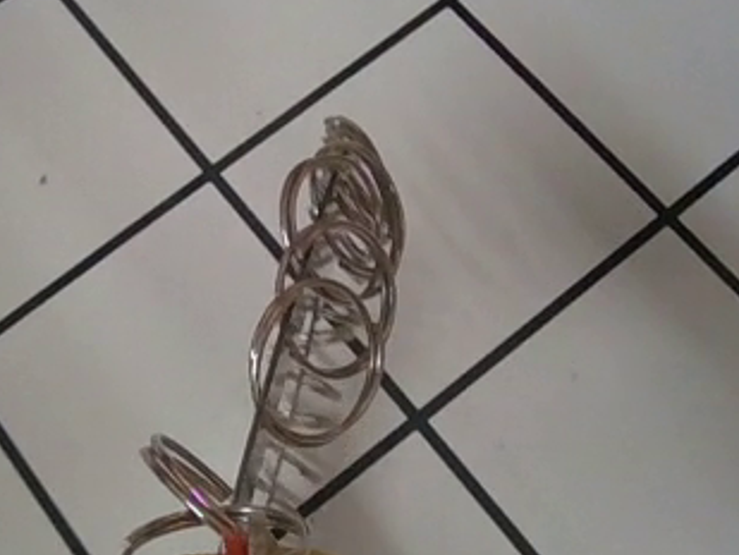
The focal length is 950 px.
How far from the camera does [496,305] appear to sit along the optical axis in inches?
11.52

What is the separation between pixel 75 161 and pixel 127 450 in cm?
9.5

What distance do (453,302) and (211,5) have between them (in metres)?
0.129

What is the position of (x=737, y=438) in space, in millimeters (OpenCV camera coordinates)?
(103, 46, 286)

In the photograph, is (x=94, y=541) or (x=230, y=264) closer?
(x=94, y=541)

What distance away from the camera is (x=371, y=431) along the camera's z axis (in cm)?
27.9

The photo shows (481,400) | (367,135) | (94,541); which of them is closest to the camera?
(94,541)

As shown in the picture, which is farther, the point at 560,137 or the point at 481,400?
the point at 560,137

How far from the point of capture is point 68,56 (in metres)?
0.307

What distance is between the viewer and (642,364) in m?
0.291

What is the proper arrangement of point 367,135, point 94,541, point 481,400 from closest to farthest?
point 94,541 < point 481,400 < point 367,135

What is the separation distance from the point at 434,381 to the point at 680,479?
2.87 inches

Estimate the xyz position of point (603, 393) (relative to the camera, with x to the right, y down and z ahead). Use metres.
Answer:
(0.067, 0.033, 0.287)

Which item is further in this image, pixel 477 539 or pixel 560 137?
pixel 560 137

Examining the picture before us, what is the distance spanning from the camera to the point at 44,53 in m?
0.307

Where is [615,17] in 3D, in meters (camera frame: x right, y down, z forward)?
(0.080, -0.086, 0.324)

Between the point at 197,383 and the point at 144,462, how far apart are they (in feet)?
0.091

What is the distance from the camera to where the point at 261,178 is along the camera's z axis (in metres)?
0.299

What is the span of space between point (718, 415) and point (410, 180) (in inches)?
4.41

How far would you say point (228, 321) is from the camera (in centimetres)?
28.5

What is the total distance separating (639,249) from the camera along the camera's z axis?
11.85 inches

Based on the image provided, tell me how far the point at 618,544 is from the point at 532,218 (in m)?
0.097

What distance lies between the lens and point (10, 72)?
304 millimetres
